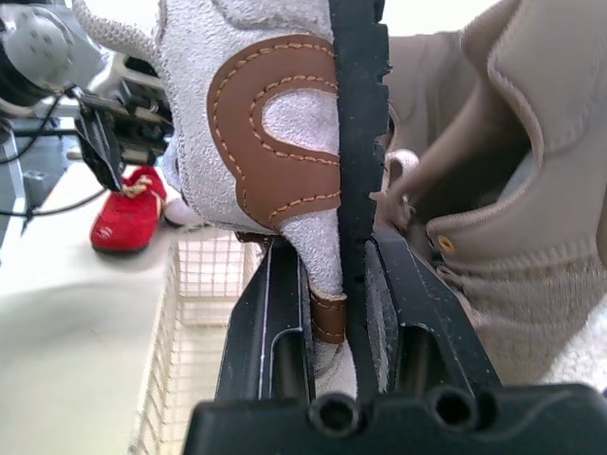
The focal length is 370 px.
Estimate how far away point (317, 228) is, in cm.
7.3
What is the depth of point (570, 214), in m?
0.104
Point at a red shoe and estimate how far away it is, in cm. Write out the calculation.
Pixel: (125, 227)
Edge pixels: (107, 200), (157, 225)
Span in pixels = √((157 - 107)² + (225 - 200)²) = 56 px
Actual span ≈ 7.3 cm
Depth = focal length × actual span / span in pixels = 370 × 7.3 / 56 = 48.2 cm
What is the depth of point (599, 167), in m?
0.097
